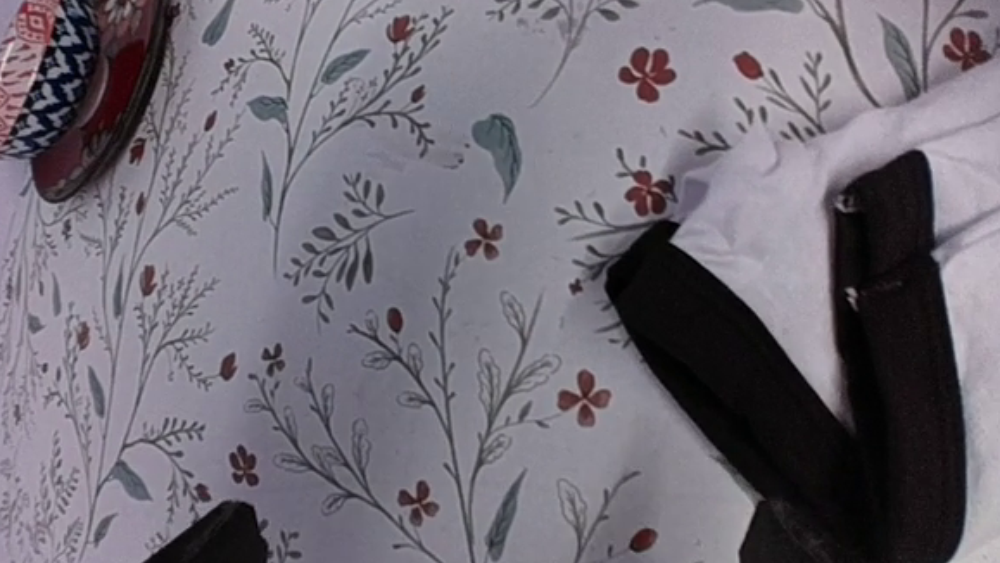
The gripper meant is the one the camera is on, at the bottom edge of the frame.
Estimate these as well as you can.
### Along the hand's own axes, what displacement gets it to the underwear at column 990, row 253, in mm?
right 104, up 44, forward 24

